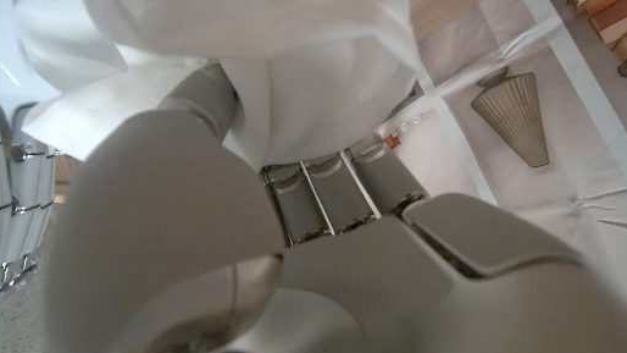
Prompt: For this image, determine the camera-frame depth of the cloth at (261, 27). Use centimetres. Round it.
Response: 8

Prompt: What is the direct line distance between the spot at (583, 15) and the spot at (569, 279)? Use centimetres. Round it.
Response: 44

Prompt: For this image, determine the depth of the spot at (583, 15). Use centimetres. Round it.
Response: 35

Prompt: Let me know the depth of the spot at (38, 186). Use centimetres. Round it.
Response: 15

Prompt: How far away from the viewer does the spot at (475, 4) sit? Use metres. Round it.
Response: 0.40

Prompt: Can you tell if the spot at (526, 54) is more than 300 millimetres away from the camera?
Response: Yes

